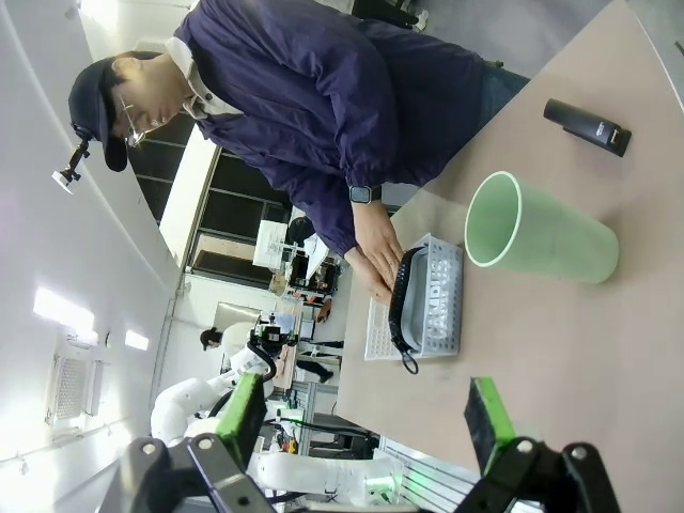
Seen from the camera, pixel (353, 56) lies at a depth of 59 cm.
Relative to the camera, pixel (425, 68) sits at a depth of 71 cm.
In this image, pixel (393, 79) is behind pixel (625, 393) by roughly 41 cm.
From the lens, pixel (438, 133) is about 78 cm away.
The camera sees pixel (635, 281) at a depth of 31 cm.
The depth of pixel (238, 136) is 83 cm.
